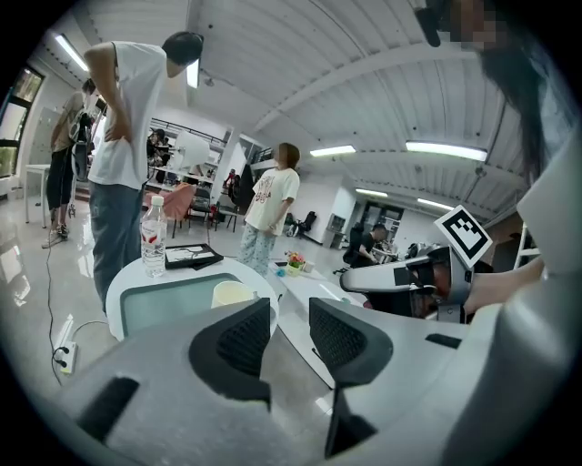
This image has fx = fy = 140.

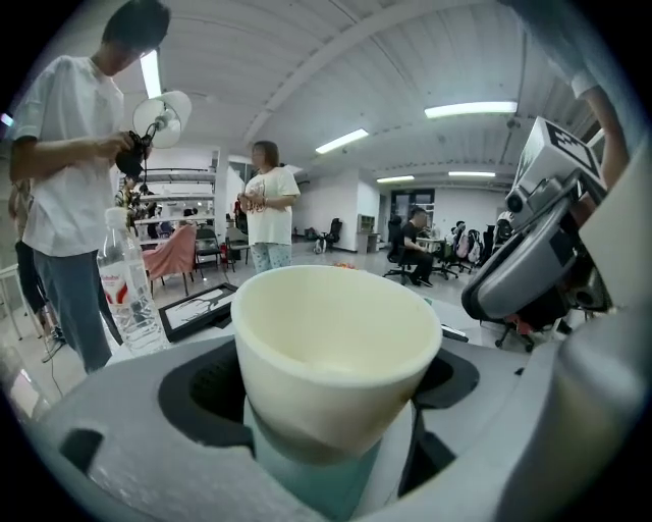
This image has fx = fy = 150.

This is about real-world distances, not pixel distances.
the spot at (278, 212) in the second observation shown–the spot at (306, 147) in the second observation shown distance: 3.3 m
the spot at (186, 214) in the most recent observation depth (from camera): 2.4 m
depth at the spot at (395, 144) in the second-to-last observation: 2.0 m
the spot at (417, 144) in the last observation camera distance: 2.6 m
